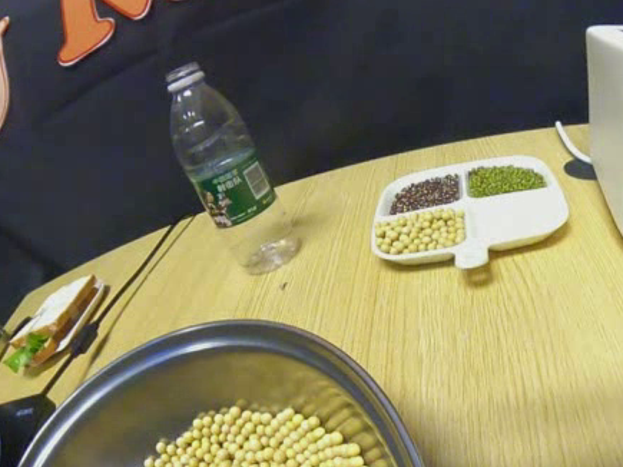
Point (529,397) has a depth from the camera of 17.9cm.
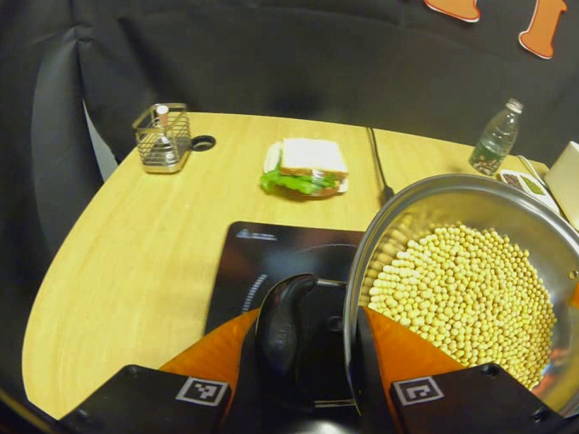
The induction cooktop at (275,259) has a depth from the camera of 29.2cm.
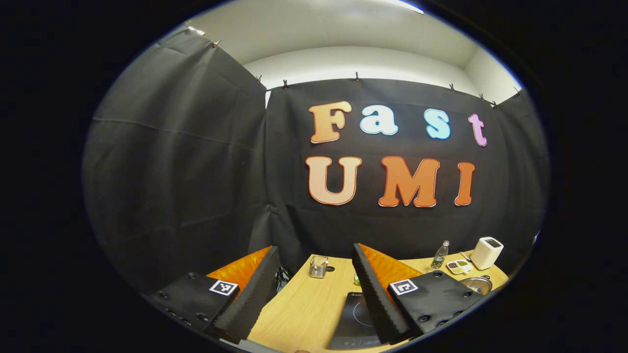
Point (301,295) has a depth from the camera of 46.4cm.
